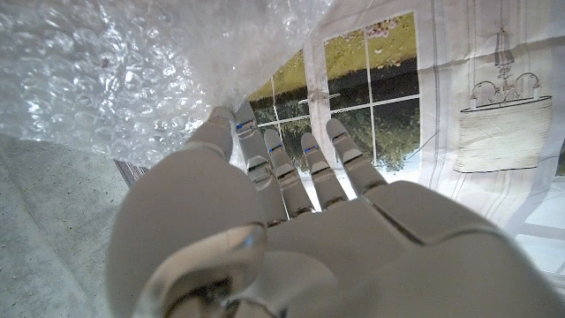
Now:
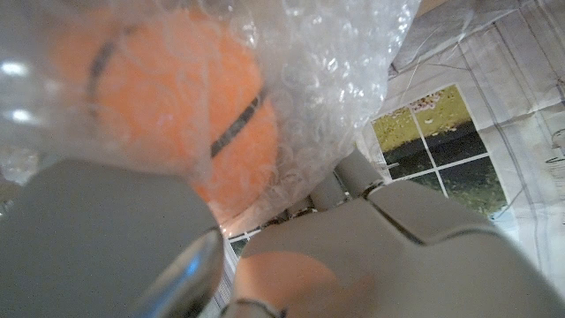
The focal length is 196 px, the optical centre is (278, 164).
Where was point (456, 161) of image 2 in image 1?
[391, 99]
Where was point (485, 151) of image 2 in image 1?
[417, 92]
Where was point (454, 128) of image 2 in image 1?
[398, 63]
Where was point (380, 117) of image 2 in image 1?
[333, 38]
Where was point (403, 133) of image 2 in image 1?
[351, 61]
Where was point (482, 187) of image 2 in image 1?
[404, 128]
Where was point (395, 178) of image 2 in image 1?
[332, 109]
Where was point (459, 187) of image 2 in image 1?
[386, 126]
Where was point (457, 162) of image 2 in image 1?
[391, 100]
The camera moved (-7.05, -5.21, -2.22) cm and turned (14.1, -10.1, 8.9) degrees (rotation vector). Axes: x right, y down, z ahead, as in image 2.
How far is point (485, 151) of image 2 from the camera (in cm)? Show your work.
Same point in image 1: (417, 92)
Lens distortion: small, but non-square pixels can throw off triangulation
Depth by eye ≈ 33.3 cm
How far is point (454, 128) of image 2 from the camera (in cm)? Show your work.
Same point in image 1: (398, 63)
Lens distortion: small, but non-square pixels can throw off triangulation
Depth by eye ≈ 35.2 cm
